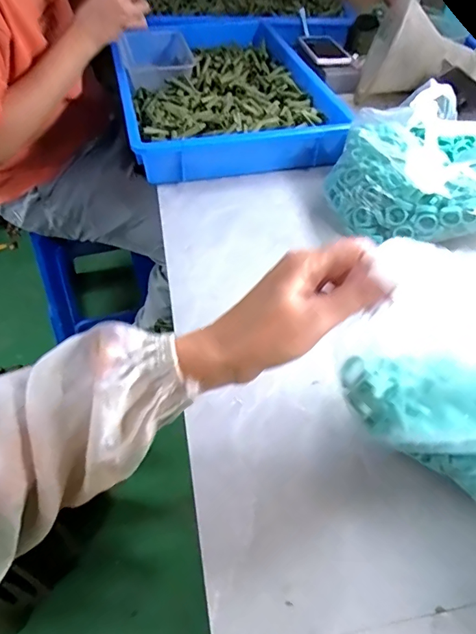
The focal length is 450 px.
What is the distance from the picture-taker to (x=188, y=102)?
87.2cm

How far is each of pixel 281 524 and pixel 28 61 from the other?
2.760 feet

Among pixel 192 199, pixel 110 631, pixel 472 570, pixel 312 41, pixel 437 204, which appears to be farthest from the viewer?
pixel 312 41

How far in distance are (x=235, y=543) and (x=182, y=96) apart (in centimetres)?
81.5

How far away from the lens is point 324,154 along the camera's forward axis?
30.22 inches

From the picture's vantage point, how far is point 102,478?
284 millimetres

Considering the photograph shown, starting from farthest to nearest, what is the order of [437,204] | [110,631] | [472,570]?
1. [110,631]
2. [437,204]
3. [472,570]

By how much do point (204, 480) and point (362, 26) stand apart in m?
1.181

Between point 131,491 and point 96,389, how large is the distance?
0.957m

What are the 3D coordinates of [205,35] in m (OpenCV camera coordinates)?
(-0.077, -0.670, 1.070)

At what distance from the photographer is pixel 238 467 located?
40.5cm

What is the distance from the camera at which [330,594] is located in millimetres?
354

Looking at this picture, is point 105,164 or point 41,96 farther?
point 105,164

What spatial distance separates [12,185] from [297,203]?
60.7 cm

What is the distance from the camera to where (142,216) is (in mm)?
934

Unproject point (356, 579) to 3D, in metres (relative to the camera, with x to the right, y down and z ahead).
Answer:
(0.095, 0.211, 0.360)

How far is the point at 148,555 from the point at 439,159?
3.318 ft

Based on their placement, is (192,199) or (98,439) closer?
(98,439)

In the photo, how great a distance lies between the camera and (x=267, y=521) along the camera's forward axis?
382 mm

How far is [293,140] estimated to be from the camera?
73.6 cm

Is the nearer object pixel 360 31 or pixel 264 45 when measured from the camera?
pixel 264 45

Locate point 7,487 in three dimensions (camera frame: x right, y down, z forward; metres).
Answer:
(-0.140, 0.104, 0.273)

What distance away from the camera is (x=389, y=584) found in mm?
360
